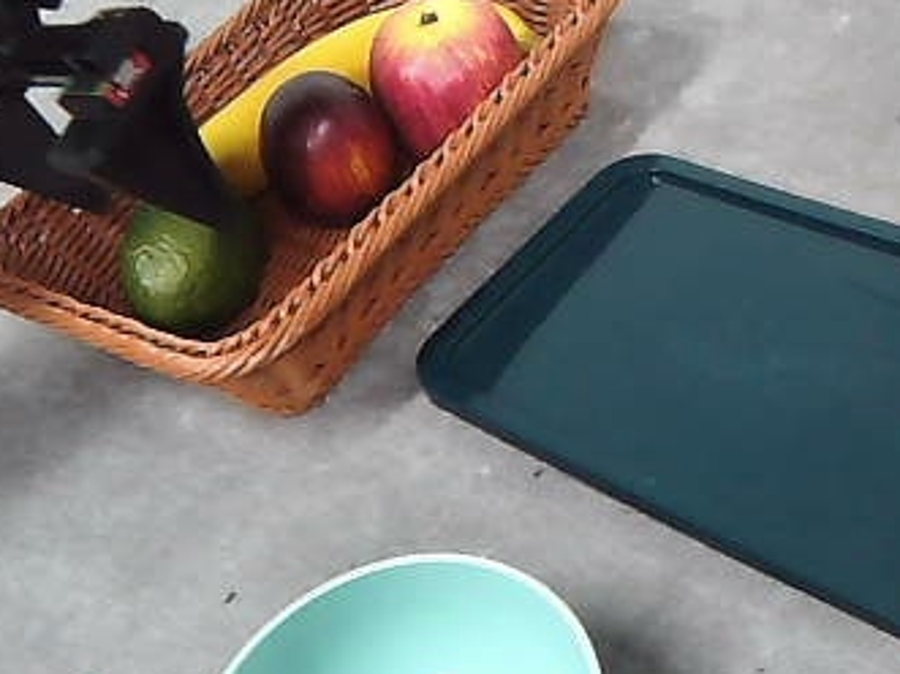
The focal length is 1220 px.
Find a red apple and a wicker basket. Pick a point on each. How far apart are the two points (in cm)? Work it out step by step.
Red apple: pixel (447, 47), depth ≈ 53.3 cm
Wicker basket: pixel (42, 259), depth ≈ 54.9 cm
Offset across the image ≈ 20.3 cm
Depth offset = 54.9 - 53.3 = 1.6 cm
Total distance = sqrt(offset across the image^2 + depth offset^2) = sqrt(20.3^2 + 1.6^2) = 20.4 cm
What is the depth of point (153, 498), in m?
0.49
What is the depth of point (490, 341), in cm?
50.7
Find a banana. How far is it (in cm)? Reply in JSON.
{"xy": [343, 50], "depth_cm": 59.0}
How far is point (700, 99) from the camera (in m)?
0.59
